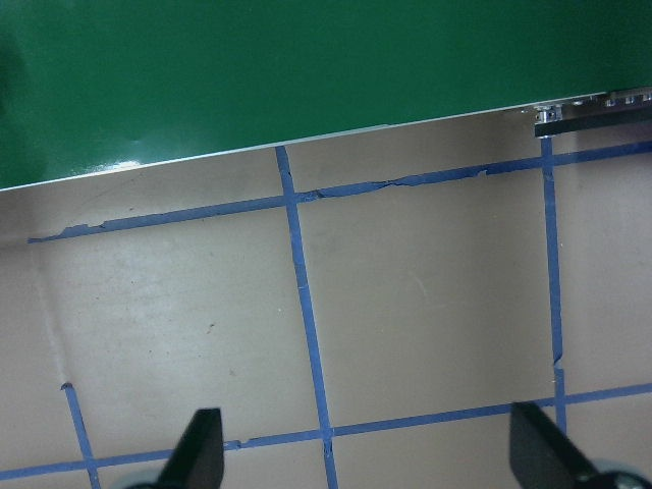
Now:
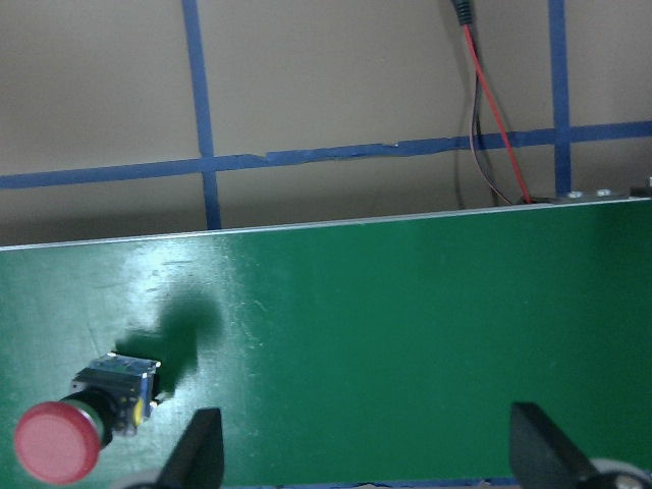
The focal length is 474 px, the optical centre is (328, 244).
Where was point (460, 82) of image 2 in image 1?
out of view
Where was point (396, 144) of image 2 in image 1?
out of view
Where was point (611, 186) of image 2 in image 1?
out of view
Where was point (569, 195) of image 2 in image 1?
out of view
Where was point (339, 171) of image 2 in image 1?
out of view
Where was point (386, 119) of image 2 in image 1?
out of view
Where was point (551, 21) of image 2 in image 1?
out of view
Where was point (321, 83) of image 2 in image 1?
out of view
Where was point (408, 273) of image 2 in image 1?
out of view
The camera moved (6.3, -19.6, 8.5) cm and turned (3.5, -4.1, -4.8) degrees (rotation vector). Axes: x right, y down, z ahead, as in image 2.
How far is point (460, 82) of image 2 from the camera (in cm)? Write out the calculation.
In image 1: out of view, so can't triangulate
Estimated depth ≈ 30.8 cm
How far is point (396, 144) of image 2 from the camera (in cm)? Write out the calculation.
In image 1: out of view, so can't triangulate
Estimated depth ≈ 31.6 cm
